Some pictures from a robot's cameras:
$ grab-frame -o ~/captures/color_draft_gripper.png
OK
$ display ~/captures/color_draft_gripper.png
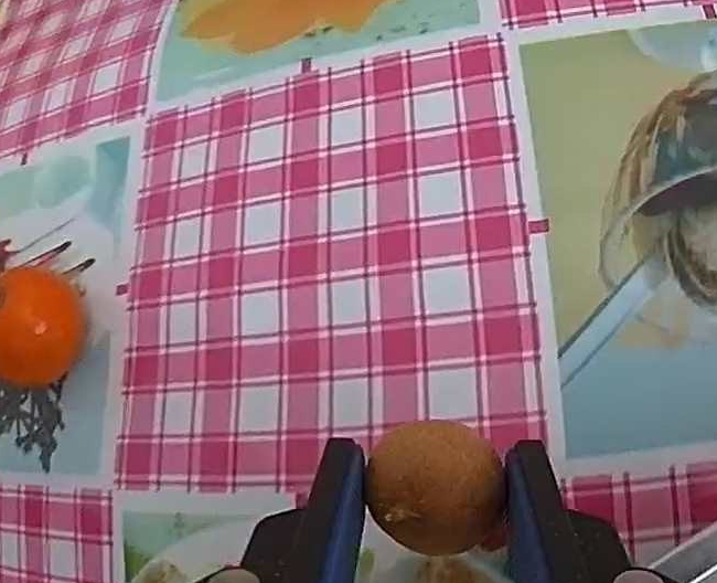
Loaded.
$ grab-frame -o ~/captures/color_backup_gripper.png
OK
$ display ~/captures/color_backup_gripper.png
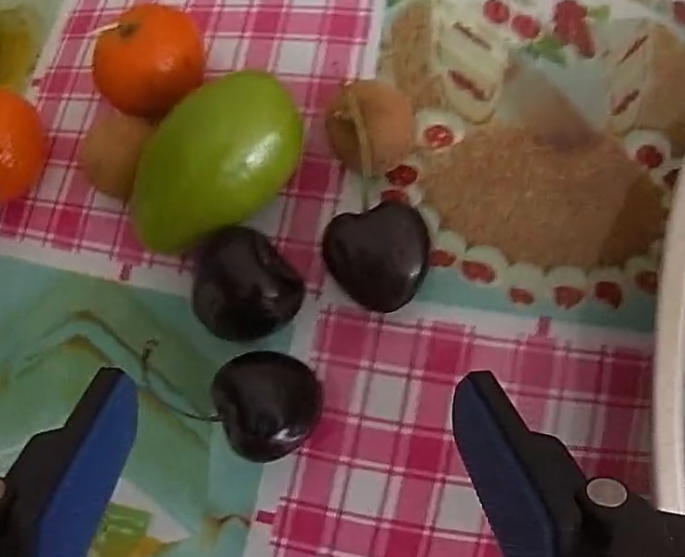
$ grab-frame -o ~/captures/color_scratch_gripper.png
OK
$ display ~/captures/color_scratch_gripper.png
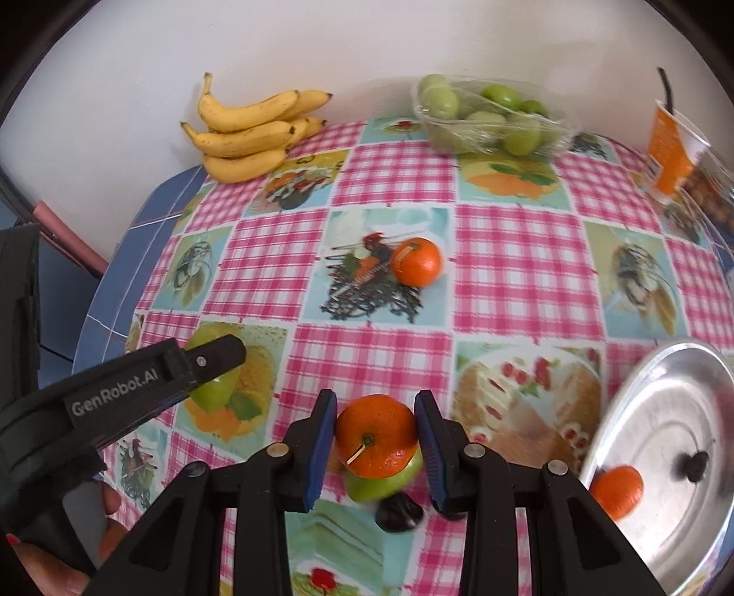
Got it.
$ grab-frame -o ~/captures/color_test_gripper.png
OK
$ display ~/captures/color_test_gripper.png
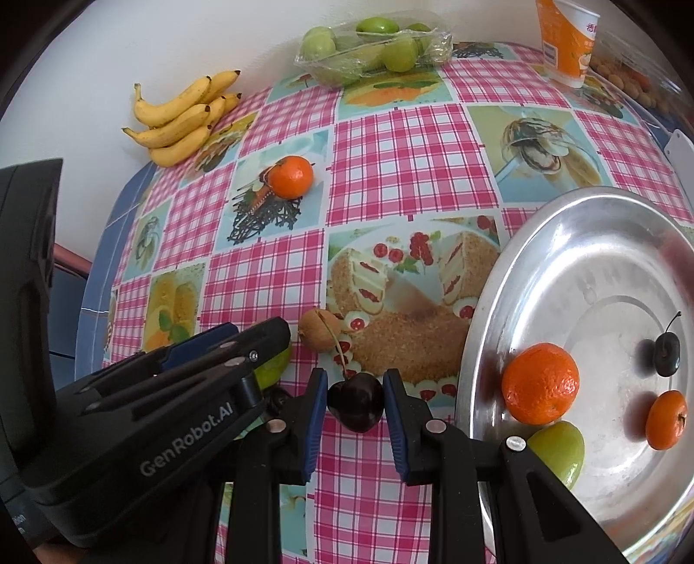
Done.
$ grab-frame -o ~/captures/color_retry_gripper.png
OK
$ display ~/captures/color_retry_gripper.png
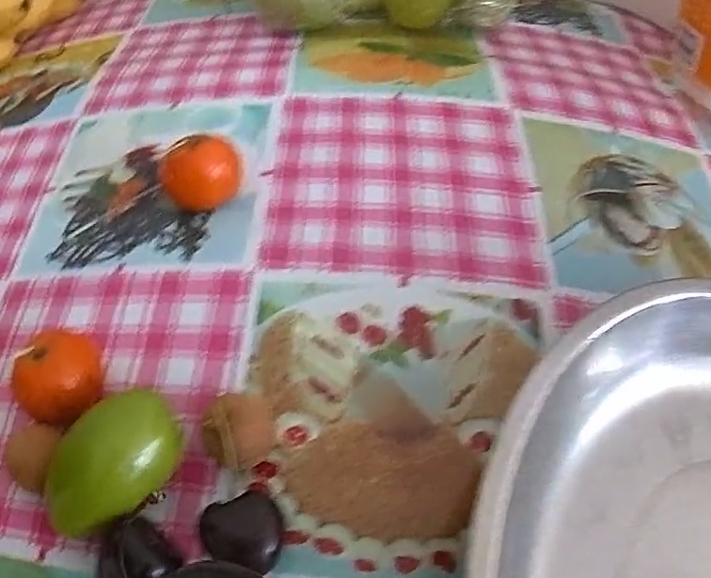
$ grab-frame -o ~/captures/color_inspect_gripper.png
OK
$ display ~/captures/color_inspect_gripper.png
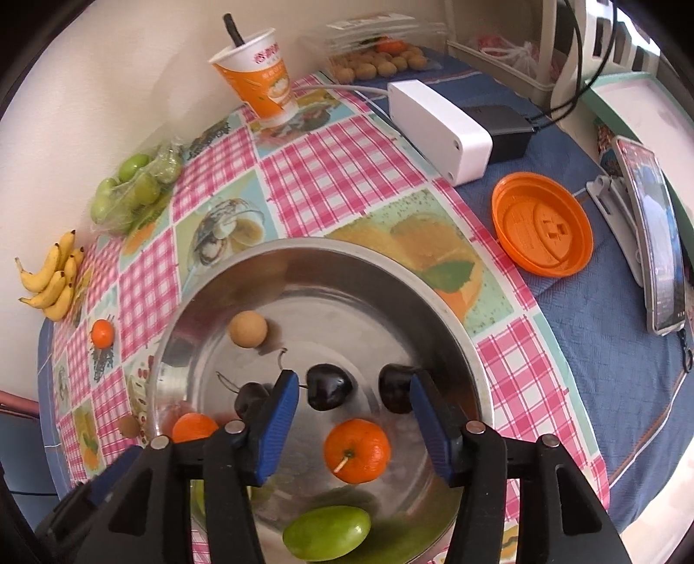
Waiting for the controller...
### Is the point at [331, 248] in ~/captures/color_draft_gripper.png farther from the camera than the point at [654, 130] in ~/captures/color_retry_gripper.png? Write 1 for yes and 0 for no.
0

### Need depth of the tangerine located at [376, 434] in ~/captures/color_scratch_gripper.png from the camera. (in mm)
103 mm

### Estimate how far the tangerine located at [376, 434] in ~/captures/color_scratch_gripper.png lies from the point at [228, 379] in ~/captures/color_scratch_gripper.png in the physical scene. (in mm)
93 mm

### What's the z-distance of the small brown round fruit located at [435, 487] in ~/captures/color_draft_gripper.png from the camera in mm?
110 mm

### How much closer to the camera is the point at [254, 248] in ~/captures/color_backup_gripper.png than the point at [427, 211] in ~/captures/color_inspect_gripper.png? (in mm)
42 mm

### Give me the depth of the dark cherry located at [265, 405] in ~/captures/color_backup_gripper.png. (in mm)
132 mm

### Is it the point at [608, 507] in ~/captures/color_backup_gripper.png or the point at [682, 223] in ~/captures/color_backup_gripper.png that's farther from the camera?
the point at [682, 223] in ~/captures/color_backup_gripper.png

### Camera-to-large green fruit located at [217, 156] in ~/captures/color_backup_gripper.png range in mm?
135 mm

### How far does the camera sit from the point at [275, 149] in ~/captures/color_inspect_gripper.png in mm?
241 mm

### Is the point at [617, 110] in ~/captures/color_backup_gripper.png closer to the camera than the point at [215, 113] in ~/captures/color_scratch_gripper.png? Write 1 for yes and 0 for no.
1

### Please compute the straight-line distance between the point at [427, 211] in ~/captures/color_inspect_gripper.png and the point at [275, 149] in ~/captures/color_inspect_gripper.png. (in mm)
178 mm

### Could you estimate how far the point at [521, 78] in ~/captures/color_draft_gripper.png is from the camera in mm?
178 mm

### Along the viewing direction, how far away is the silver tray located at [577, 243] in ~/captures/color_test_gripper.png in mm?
114 mm

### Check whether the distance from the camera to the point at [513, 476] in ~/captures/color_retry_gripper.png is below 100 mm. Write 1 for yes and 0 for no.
0

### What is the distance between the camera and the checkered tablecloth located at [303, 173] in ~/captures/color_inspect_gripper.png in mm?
221 mm

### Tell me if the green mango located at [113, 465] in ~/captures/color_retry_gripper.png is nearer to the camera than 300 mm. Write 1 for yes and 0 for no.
1

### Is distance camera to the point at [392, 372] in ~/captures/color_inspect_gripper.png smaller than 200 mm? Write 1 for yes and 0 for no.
1

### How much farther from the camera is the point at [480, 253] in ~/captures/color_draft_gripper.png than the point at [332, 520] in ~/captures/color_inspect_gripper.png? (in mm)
53 mm

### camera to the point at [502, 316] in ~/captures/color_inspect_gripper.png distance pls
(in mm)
150 mm

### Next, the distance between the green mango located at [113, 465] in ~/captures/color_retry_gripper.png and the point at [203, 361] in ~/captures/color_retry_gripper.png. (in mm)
63 mm

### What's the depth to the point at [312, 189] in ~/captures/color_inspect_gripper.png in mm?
213 mm

